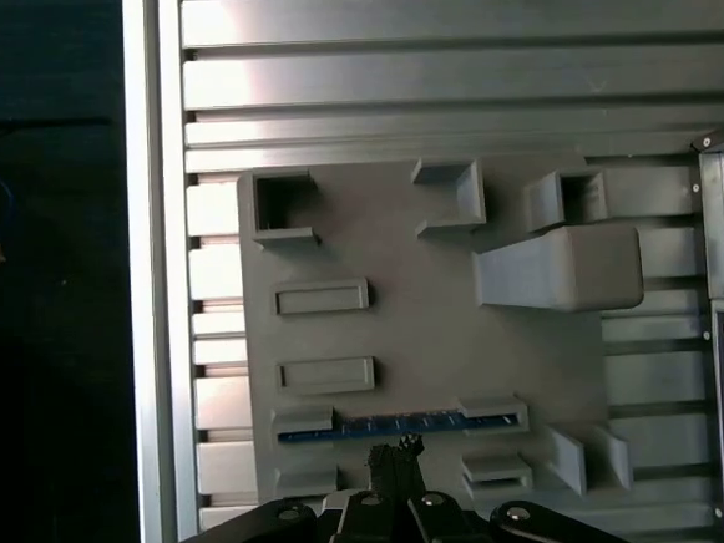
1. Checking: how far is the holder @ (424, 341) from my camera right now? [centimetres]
30.0cm
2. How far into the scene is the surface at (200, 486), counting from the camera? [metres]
0.301m
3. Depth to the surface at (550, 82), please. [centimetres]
31.5cm
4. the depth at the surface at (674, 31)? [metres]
0.318m
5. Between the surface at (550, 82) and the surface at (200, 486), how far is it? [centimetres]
33.6cm
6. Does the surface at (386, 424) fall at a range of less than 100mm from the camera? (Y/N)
N
